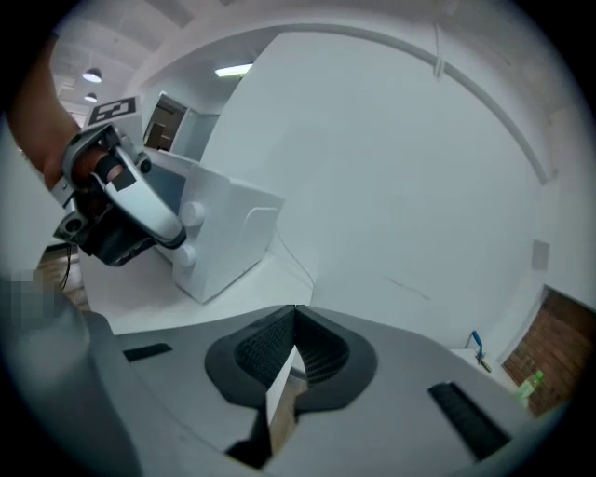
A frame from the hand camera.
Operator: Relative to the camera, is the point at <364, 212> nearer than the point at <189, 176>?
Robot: Nope
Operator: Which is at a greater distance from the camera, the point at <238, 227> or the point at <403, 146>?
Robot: The point at <403, 146>
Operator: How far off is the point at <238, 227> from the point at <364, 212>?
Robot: 47.3 cm
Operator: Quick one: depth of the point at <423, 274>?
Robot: 49.5 cm
